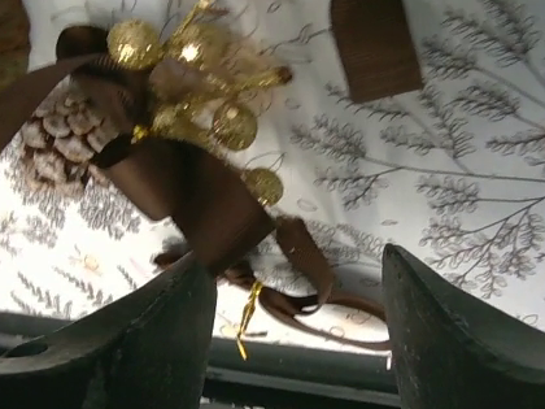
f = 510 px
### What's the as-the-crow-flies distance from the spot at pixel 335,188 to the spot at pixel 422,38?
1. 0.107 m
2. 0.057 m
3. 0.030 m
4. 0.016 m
2.

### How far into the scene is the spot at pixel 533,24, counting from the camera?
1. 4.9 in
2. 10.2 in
1.

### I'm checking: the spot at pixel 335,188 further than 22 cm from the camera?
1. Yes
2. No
2.

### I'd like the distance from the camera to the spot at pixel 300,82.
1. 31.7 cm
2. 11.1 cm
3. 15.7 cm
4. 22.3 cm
3.

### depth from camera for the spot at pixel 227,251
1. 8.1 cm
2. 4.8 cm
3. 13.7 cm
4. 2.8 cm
3.

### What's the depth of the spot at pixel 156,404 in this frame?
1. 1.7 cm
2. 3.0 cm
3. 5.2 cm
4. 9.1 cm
4.

